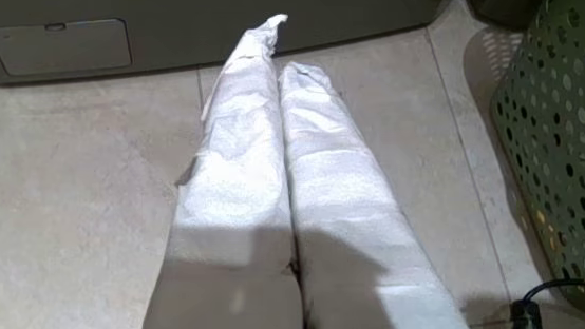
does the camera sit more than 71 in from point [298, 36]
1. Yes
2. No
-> 2
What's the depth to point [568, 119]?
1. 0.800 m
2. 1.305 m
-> 1
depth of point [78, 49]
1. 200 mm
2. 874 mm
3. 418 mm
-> 2
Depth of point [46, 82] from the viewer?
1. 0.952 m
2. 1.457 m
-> 1
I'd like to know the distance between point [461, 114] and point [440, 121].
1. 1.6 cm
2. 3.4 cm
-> 2
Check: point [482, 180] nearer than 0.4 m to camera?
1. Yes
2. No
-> 2
